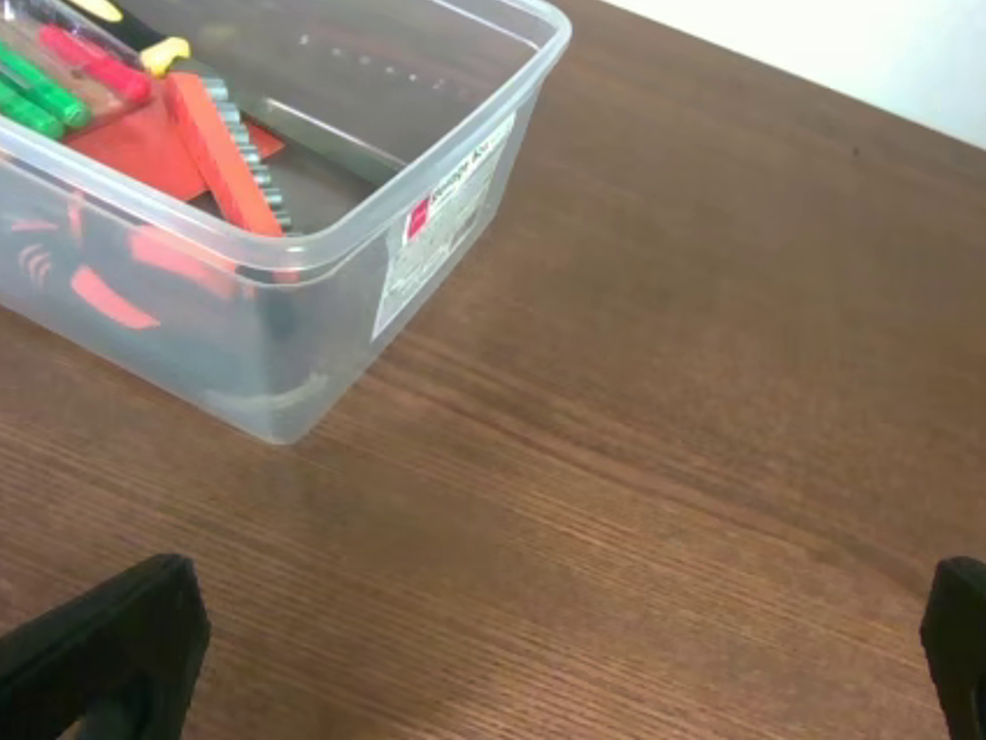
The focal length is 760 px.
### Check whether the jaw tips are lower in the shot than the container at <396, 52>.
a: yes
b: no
a

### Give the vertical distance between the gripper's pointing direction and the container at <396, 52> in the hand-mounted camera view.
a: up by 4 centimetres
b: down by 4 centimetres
a

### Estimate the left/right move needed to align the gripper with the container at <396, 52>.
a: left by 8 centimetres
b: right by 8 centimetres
a

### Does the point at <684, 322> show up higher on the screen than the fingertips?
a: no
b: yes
b

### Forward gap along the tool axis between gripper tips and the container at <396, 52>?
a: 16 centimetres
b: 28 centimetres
b

